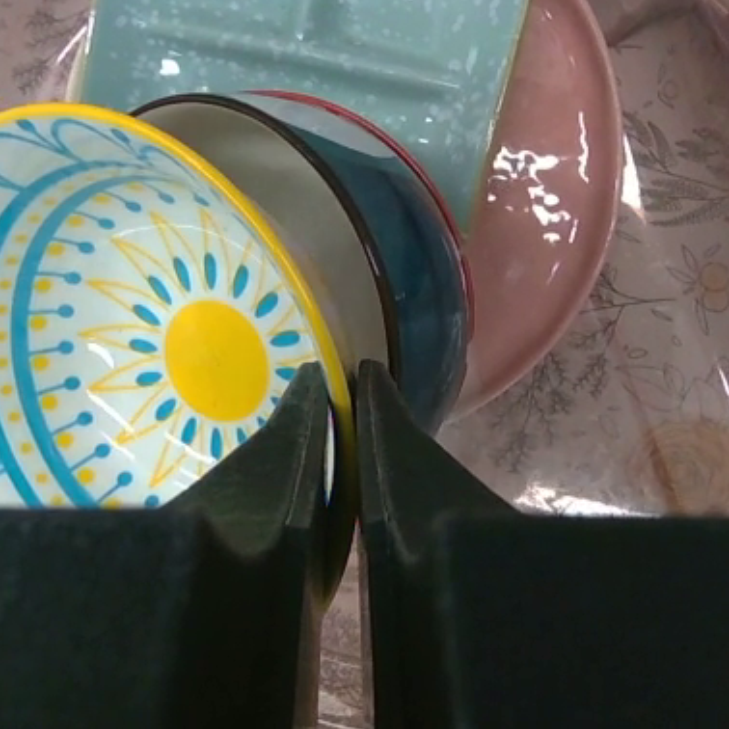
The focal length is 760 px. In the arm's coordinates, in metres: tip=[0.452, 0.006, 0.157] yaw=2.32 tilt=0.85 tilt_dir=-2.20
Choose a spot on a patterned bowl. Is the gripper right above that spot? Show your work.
Patterned bowl: pixel (101, 317)
Where the gripper would land: (428, 315)
Offset right in the picture: about -0.069 m
Offset up in the picture: about 0.008 m
Picture right, in the arm's axes = (cos(yaw), sin(yaw)) = (cos(2.32), sin(2.32)) = (-0.681, 0.732)
Picture up, in the arm's axes = (-sin(yaw), cos(yaw)) = (-0.732, -0.681)
Move = offset right * picture right + offset up * picture up = -0.069 * (-0.681, 0.732) + 0.008 * (-0.732, -0.681) = (0.041, -0.056) m
Goal = tip + move = (0.452, 0.006) + (0.041, -0.056) = (0.493, -0.050) m
Distance to move = sqrt(0.041^2 + (-0.056)^2) = 0.069 m
Lined up (within 0.02 m)? 0.069 >= 0.02, so no
